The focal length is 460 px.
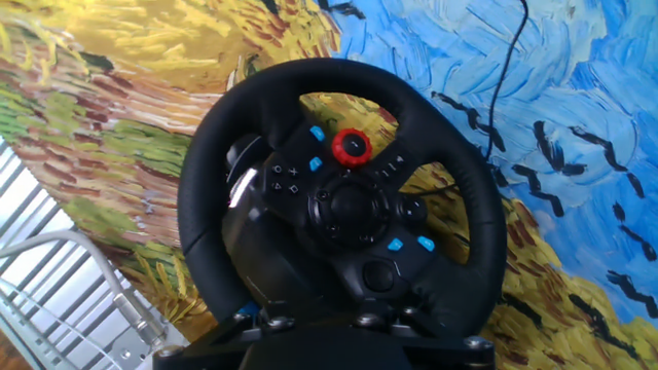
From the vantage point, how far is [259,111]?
0.367 meters

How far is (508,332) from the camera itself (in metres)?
0.522

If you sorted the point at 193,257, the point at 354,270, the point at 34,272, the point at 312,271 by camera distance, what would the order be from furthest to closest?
the point at 34,272 → the point at 312,271 → the point at 354,270 → the point at 193,257

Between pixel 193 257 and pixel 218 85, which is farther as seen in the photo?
pixel 218 85

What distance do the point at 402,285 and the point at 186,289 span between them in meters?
0.343

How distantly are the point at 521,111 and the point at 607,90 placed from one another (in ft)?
0.264

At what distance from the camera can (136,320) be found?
58.4cm

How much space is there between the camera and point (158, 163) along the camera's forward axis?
598 millimetres

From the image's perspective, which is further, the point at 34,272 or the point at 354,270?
the point at 34,272

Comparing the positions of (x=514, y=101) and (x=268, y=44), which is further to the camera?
(x=268, y=44)

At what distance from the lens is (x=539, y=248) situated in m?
0.500

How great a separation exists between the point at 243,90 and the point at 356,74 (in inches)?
4.05

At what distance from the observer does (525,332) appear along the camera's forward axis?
51.7 centimetres

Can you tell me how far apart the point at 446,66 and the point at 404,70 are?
0.145 ft

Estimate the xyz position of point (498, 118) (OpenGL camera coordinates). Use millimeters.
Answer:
(175, 65, -491)

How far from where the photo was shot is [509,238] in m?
0.507

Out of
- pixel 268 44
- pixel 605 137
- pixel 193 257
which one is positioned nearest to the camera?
pixel 193 257

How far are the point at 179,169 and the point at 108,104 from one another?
0.411 ft

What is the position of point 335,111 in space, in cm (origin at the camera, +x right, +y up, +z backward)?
(0.5, 7.9, -53.2)

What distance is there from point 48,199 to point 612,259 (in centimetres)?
70.9

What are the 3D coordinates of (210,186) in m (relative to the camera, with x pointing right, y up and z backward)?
(-0.086, -0.004, -0.329)

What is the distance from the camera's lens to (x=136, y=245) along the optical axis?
61.5 cm

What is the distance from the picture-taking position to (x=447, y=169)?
0.425 metres
